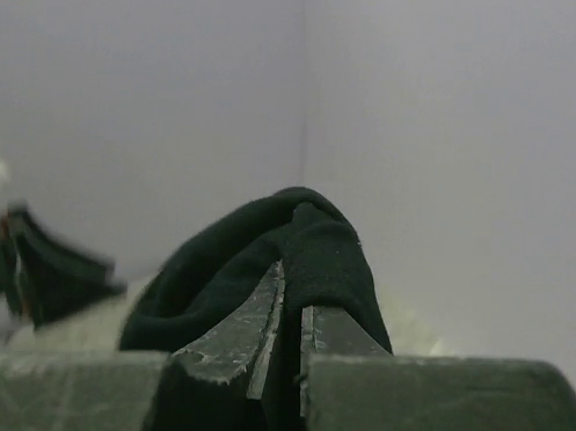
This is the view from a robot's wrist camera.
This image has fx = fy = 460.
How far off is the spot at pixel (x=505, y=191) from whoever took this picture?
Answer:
57.8 cm
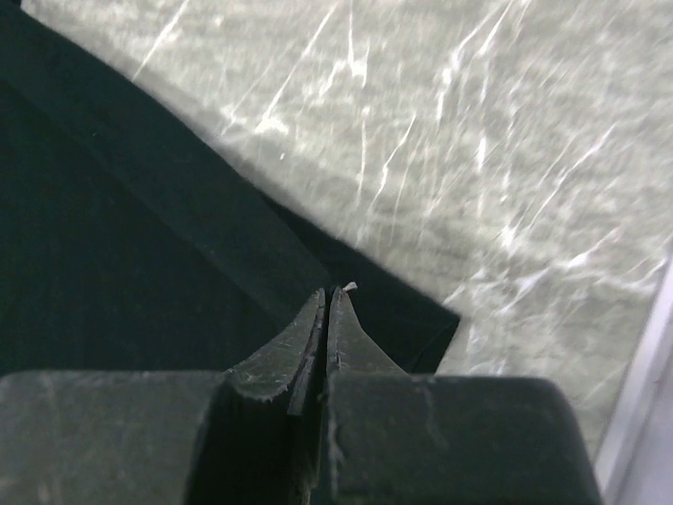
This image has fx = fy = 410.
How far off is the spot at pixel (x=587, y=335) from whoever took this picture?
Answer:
22.2 cm
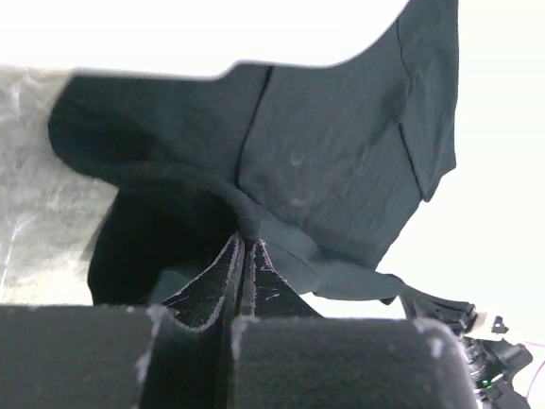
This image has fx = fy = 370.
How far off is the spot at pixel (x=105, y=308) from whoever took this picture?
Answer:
3.4 cm
